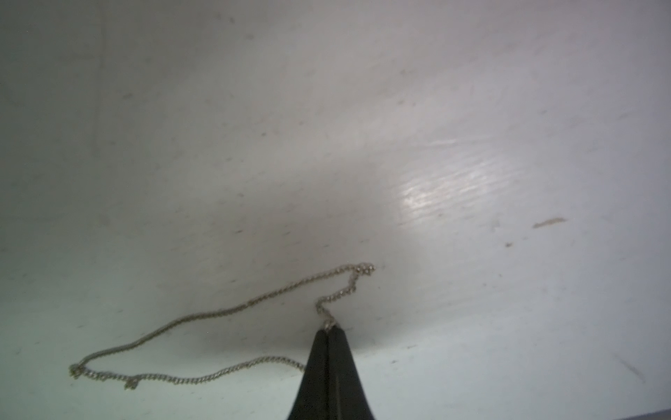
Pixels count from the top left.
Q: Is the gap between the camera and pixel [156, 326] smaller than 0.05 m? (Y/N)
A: N.
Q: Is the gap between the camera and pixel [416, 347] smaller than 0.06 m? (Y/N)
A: N.
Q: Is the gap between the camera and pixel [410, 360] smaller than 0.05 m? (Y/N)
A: N.
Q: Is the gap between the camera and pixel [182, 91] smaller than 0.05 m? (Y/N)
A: N.
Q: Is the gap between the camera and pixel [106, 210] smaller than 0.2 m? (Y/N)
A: Y.
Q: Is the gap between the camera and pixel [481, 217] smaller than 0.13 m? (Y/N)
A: Y.
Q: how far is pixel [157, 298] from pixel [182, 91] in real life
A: 0.071 m.
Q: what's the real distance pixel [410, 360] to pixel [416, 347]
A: 0.008 m.
